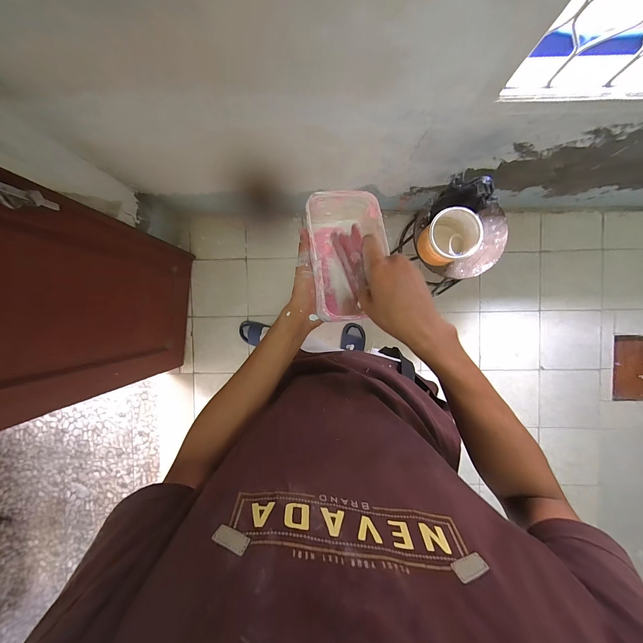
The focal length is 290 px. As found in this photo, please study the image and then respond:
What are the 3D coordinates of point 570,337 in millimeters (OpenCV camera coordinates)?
(1272, 80, 1485)

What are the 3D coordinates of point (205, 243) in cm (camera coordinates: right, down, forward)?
(-61.1, -41.3, 153.5)

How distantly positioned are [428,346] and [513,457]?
160 millimetres

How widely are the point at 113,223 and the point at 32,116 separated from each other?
325 millimetres

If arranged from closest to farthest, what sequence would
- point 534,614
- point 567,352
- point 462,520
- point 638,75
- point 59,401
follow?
1. point 534,614
2. point 462,520
3. point 638,75
4. point 59,401
5. point 567,352

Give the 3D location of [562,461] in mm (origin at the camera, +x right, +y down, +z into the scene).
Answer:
(1327, 769, 1605)

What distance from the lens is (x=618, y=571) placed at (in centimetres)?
23.9

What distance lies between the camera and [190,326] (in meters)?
1.55

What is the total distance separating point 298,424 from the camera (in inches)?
13.13

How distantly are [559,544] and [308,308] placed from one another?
14.62 inches

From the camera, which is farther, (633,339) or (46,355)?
(633,339)

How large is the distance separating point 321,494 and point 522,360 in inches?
63.30

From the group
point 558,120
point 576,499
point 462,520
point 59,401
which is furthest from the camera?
point 576,499

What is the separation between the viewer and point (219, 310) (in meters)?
1.56

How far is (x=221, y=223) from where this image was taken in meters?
1.52

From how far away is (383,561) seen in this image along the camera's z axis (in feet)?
0.61

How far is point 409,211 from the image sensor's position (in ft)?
4.96

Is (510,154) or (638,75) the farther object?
(510,154)

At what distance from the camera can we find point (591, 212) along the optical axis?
148.4 cm

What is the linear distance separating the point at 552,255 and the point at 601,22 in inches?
44.43

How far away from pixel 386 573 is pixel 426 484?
10.4cm

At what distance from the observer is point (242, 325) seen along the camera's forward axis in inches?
59.24

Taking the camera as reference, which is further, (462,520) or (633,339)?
(633,339)
